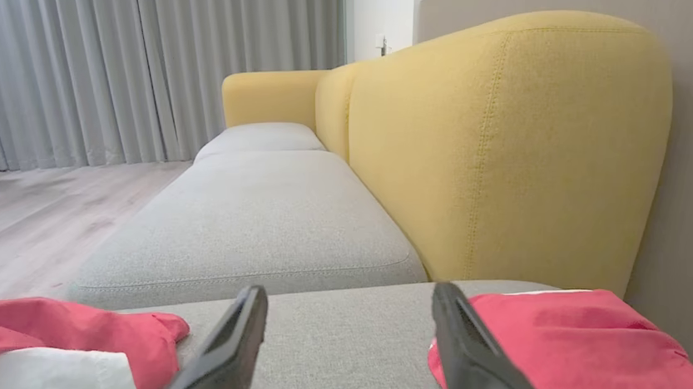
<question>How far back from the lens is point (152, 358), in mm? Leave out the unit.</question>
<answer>260</answer>
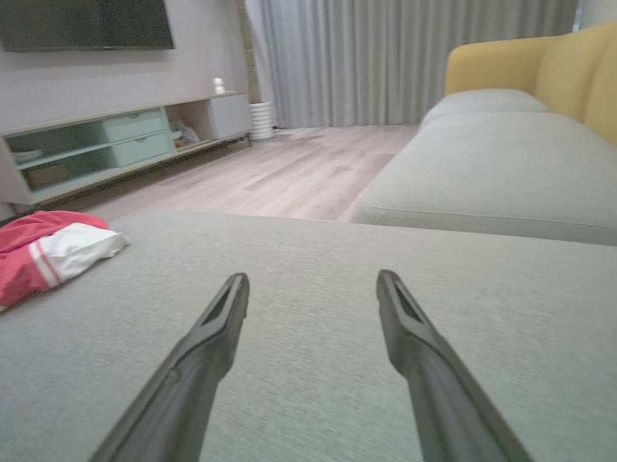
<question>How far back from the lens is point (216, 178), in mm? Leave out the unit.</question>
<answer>2200</answer>
